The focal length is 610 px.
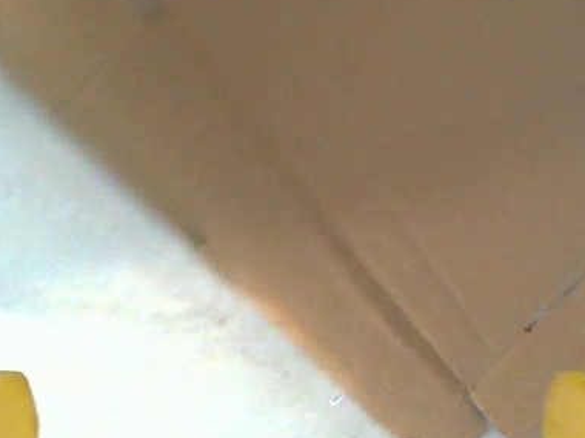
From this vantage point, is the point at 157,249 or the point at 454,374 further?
the point at 454,374

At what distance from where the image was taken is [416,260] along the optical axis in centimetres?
29.5

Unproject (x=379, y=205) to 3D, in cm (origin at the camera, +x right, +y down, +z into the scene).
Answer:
(3.9, -0.6, 27.0)

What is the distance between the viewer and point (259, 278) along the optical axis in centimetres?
25.9

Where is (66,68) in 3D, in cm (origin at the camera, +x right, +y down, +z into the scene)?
(-7.2, -4.8, 19.0)

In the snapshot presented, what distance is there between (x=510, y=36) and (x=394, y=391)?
0.190m

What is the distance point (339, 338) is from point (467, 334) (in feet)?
0.276

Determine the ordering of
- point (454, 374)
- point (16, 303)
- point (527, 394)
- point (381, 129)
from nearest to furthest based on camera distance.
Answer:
point (16, 303), point (381, 129), point (454, 374), point (527, 394)

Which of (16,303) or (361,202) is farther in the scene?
(361,202)

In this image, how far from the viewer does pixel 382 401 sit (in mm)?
329

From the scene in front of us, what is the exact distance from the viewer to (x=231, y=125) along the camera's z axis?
0.732ft

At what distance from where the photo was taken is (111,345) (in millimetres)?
242

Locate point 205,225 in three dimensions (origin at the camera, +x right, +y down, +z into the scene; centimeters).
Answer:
(-3.4, 0.2, 23.7)

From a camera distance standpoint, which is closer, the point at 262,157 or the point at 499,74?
the point at 262,157

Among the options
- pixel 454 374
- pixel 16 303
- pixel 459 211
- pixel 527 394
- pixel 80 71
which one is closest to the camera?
pixel 80 71

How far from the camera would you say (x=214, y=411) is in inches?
11.05

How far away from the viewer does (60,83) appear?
0.191 m

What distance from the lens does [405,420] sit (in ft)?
1.134

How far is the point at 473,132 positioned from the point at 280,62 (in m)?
0.105

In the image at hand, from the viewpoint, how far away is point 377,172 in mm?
262

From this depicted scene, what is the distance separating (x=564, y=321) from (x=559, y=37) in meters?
0.181

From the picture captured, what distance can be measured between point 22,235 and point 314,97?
118 millimetres

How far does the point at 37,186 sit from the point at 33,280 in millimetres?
36
